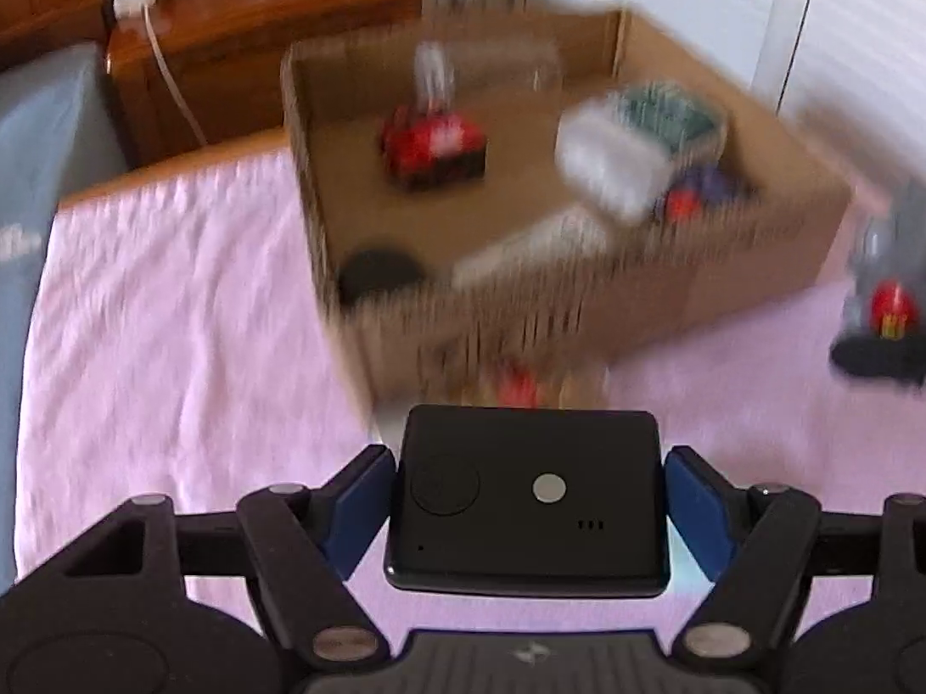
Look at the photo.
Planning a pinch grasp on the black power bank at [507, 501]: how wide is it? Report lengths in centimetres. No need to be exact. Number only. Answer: 6
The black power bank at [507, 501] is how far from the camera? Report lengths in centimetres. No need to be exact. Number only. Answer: 14
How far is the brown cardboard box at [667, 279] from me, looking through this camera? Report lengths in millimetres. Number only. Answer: 265
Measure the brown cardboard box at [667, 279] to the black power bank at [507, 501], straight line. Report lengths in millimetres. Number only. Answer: 151
